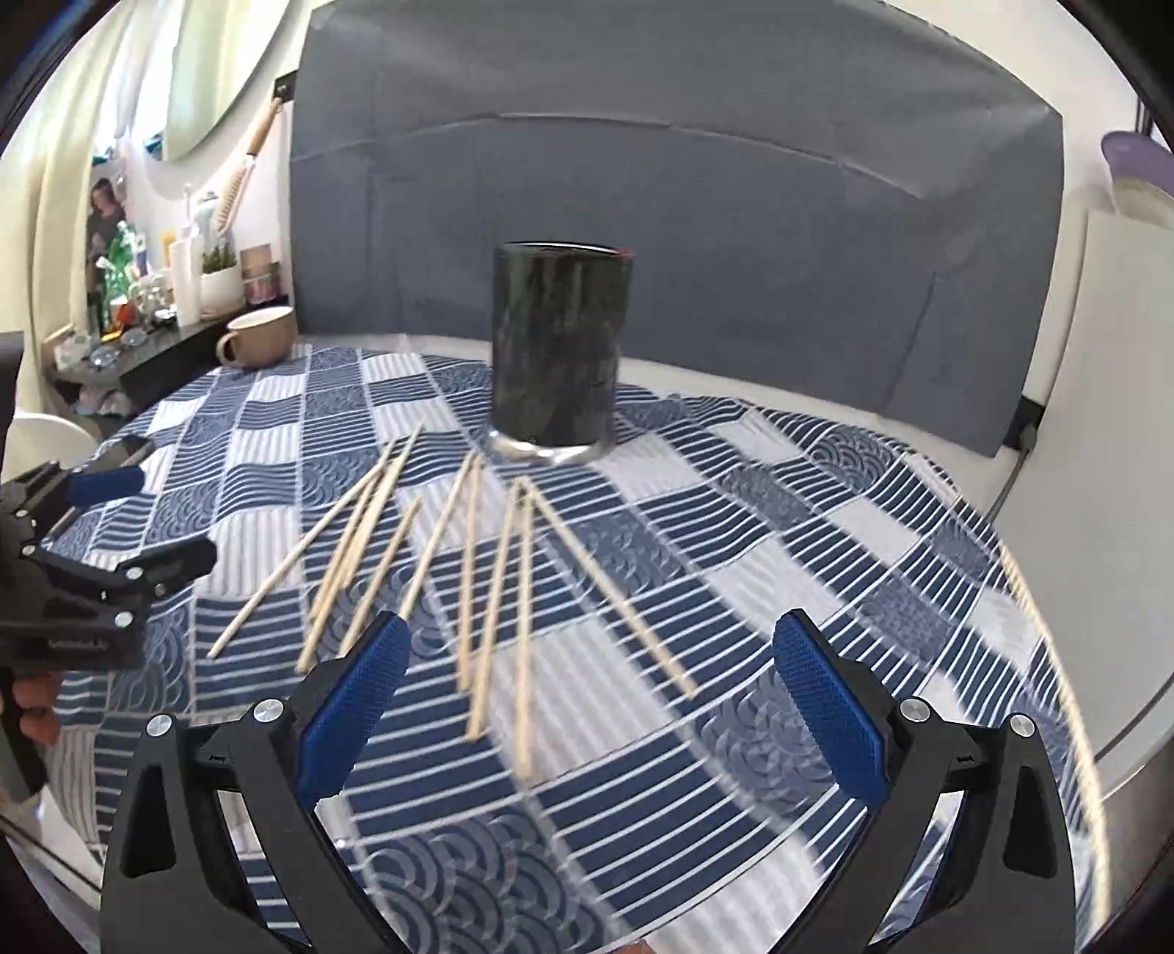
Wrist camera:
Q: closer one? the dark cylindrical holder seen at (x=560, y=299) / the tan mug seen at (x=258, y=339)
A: The dark cylindrical holder
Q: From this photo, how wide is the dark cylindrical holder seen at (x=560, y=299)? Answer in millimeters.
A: 96 mm
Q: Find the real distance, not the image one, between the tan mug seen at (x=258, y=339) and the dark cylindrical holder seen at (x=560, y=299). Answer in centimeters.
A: 45.3 cm
